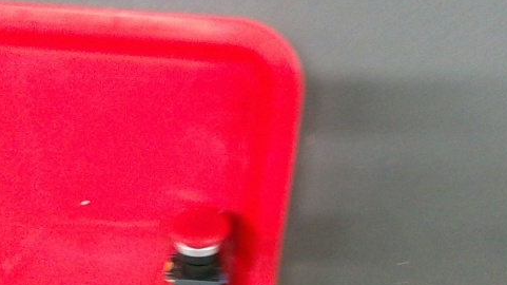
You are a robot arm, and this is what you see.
<question>In photo terms, if a rope tied to the red tray located at (49, 133) is pulled leftwards, does the red tray located at (49, 133) move toward the centre or away from the centre?
(A) toward the centre
(B) away from the centre</question>
<answer>B</answer>
<question>Would the red tray located at (49, 133) appear on the left or right if this photo were shown unmirrored?
(A) right
(B) left</question>
<answer>B</answer>
